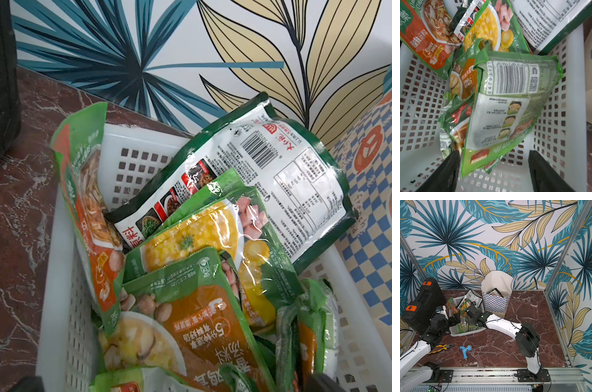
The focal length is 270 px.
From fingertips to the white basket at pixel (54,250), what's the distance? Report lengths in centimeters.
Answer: ~11.8 centimetres.
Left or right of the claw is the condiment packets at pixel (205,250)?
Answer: Right.
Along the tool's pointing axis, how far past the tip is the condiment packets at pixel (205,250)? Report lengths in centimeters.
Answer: ~14.4 centimetres.
